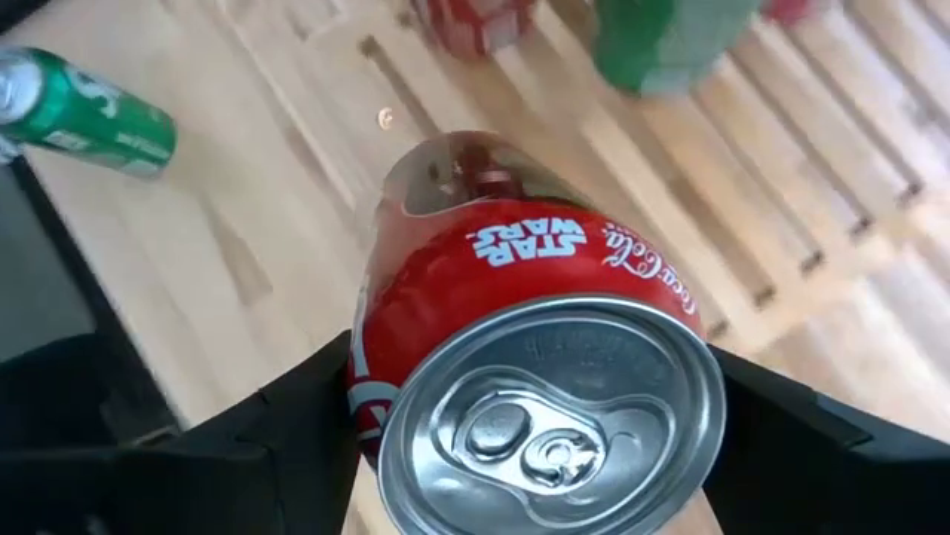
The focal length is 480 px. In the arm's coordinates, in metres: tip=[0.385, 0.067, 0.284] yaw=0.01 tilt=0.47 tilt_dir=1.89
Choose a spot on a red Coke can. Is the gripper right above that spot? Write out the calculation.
Red Coke can: pixel (539, 393)
Going straight down, the gripper lands at: (530, 349)
Offset right in the image ≈ 0.004 m
Offset up in the image ≈ -0.003 m
Image right, in the arm's axes = (cos(yaw), sin(yaw)) = (cos(0.01), sin(0.01)) = (1.000, 0.010)
Image up, in the arm's axes = (-sin(yaw), cos(yaw)) = (-0.010, 1.000)
Move = offset right · image right + offset up · image up = 0.004 · (1.000, 0.010) + (-0.003) · (-0.010, 1.000) = (0.004, -0.003) m
Goal = tip + move = (0.385, 0.067) + (0.004, -0.003) = (0.389, 0.064) m
Distance to move = √(0.004² + (-0.003)²) = 0.005 m
Lined up (within 0.02 m)? 0.005 < 0.02, so yes
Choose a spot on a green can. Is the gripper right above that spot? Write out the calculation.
Green can: pixel (70, 113)
Going straight down, the gripper lands at: (530, 349)
Offset right in the image ≈ -0.329 m
Offset up in the image ≈ 0.142 m
Image right, in the arm's axes = (cos(yaw), sin(yaw)) = (cos(0.01), sin(0.01)) = (1.000, 0.010)
Image up, in the arm's axes = (-sin(yaw), cos(yaw)) = (-0.010, 1.000)
Move = offset right · image right + offset up · image up = -0.329 · (1.000, 0.010) + 0.142 · (-0.010, 1.000) = (-0.330, 0.139) m
Goal = tip + move = (0.385, 0.067) + (-0.330, 0.139) = (0.055, 0.206) m
Distance to move = √((-0.330)² + 0.139²) = 0.358 m
Lined up (within 0.02 m)? 0.358 ≥ 0.02, so no
